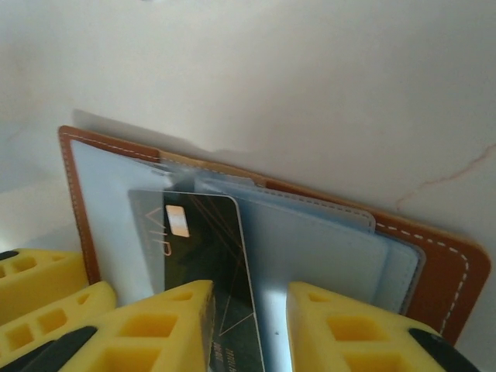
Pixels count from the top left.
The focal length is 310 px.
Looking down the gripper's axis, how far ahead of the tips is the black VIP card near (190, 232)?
Still 17 millimetres.
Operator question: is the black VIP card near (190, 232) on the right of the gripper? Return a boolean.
false
